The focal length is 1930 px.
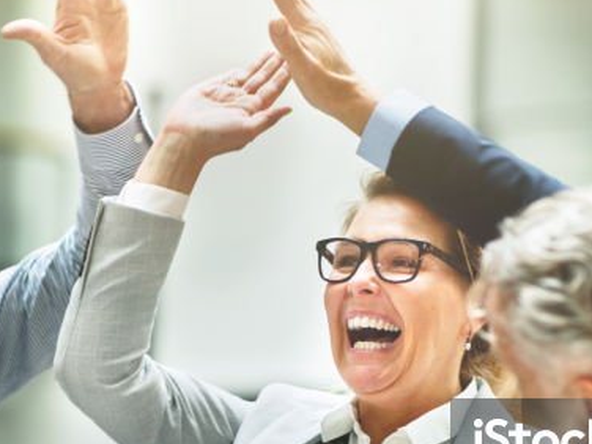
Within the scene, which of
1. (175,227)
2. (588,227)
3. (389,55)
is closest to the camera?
(588,227)

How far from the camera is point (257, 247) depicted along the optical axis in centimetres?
1092

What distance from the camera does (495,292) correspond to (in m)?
2.07

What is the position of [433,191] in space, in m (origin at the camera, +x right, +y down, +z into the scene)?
(0.19, -0.04, 2.62)

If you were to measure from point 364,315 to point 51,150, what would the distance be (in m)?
13.2

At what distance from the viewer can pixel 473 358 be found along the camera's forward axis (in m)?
2.68

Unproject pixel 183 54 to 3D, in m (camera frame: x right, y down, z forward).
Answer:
(-0.63, -0.94, 10.82)

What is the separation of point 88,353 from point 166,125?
0.33 metres

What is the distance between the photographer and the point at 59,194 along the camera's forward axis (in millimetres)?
15542

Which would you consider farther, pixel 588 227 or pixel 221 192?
pixel 221 192

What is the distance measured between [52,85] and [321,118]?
6357 mm

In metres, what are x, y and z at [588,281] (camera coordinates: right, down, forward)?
(0.31, 0.06, 2.02)

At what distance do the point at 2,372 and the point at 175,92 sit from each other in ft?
26.6

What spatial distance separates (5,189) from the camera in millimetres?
15433

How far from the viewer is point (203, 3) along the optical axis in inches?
419

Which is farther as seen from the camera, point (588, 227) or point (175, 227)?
point (175, 227)

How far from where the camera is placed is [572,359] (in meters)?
2.02

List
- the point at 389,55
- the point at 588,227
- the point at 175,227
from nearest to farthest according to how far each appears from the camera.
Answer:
the point at 588,227 → the point at 175,227 → the point at 389,55

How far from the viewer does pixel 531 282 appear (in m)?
2.04

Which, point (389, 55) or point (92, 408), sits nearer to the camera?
point (92, 408)

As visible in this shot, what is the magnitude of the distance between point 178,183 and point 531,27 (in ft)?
29.2

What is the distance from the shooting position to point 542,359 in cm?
204

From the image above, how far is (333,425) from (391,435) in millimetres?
82
